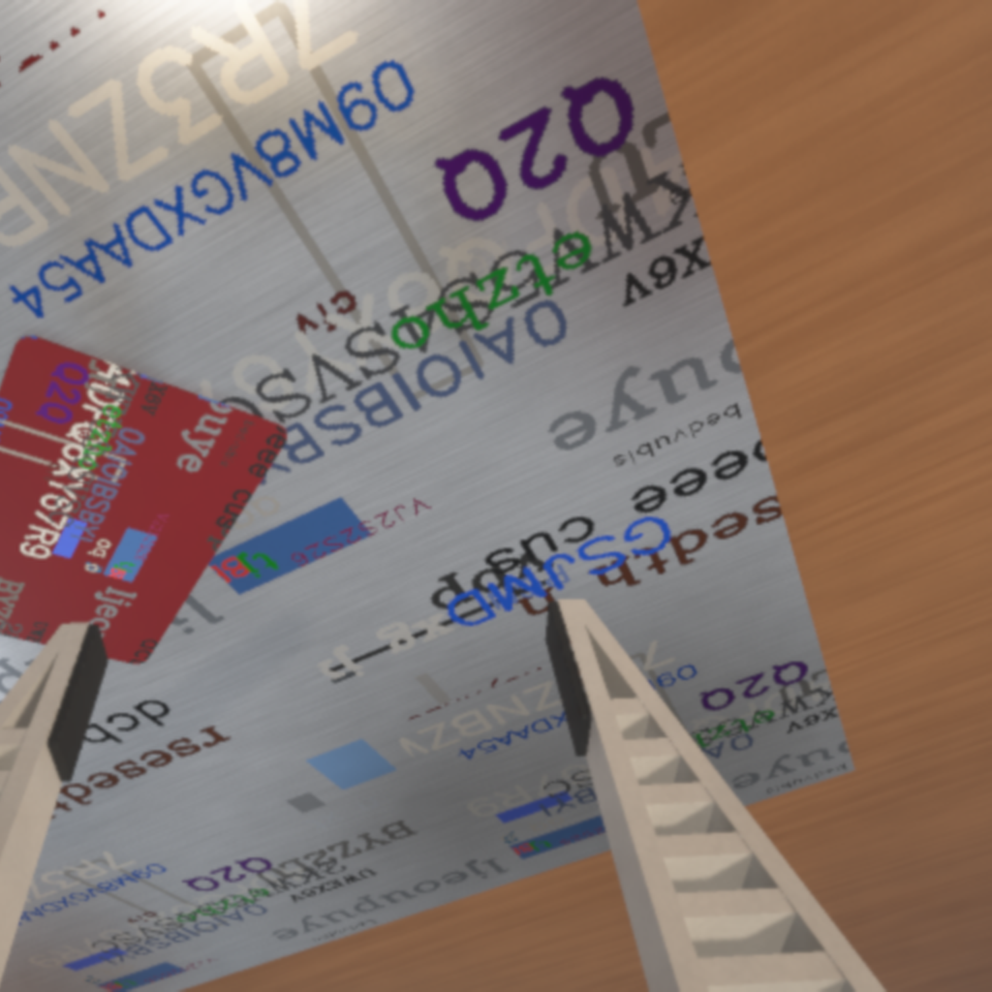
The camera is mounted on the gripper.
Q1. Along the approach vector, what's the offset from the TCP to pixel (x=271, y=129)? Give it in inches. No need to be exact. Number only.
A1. 1

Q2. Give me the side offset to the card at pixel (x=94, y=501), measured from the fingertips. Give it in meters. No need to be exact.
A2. left: 0.05

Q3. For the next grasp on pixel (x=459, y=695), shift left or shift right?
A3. right

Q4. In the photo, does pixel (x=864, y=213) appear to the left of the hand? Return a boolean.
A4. False

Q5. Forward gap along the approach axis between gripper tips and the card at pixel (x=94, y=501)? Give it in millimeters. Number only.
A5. 38

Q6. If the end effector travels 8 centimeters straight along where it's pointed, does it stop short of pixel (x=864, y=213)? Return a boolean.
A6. False

